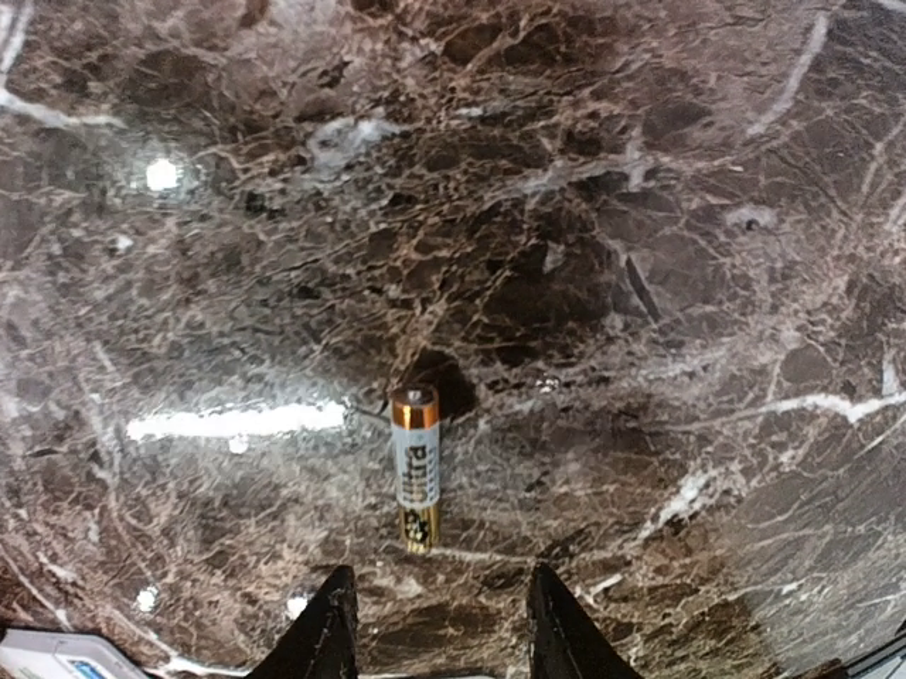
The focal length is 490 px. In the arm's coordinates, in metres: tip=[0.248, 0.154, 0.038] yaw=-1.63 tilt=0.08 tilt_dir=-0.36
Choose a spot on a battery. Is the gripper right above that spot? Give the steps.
Battery: pixel (414, 403)
Spot straight below the gripper: (439, 529)
Error right in the image ~ -0.005 m
Error up in the image ~ 0.036 m
Image right, in the arm's axes = (cos(yaw), sin(yaw)) = (cos(-1.63), sin(-1.63)) = (-0.059, -0.998)
Image up, in the arm's axes = (-sin(yaw), cos(yaw)) = (0.998, -0.059)
Move = error right * image right + error up * image up = -0.005 * (-0.059, -0.998) + 0.036 * (0.998, -0.059) = (0.036, 0.003) m
New position = tip + move = (0.248, 0.154) + (0.036, 0.003) = (0.284, 0.157) m
Length of the move = sqrt(0.036**2 + 0.003**2) = 0.036 m
Lined up (within 0.02 m)? 0.036 >= 0.02, so no
